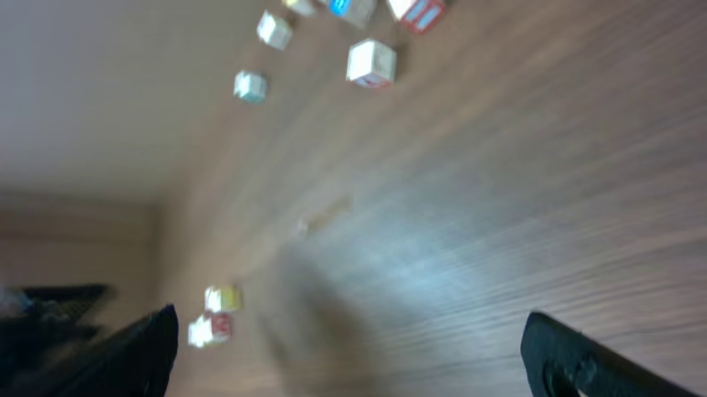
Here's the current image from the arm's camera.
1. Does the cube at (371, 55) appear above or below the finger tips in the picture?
Above.
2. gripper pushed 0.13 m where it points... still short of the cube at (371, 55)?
Yes.
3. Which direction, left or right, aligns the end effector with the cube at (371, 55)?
Right.
